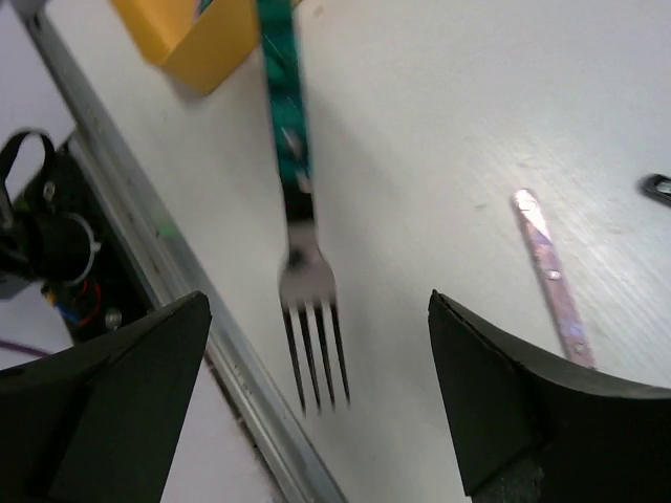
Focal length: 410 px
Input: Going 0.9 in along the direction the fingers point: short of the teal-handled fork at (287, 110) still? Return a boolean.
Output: True
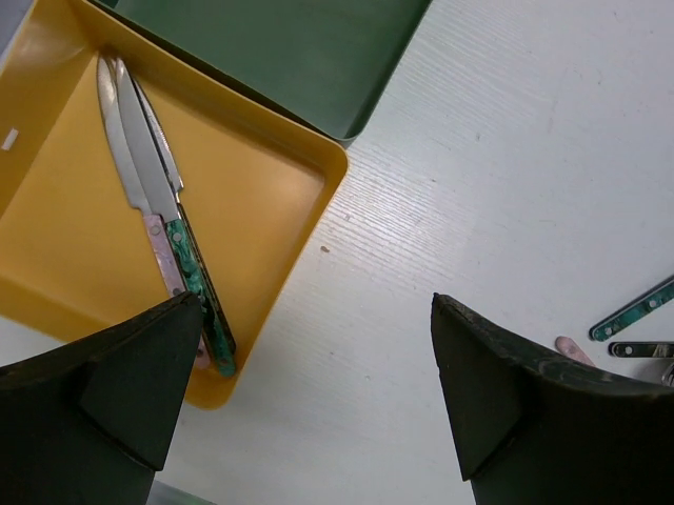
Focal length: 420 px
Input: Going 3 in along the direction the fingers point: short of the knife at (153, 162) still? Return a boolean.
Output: True
